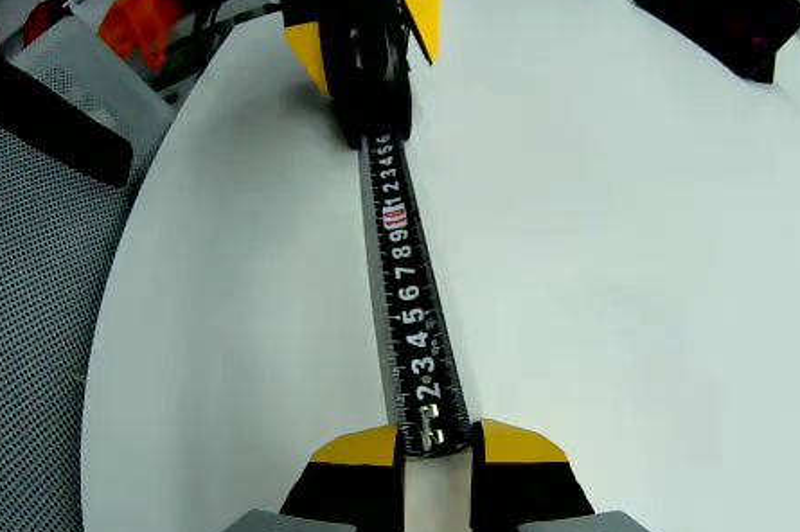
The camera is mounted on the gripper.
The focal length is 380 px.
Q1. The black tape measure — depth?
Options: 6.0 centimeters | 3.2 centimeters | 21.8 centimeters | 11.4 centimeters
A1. 11.4 centimeters

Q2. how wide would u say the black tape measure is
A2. 2.6 centimeters

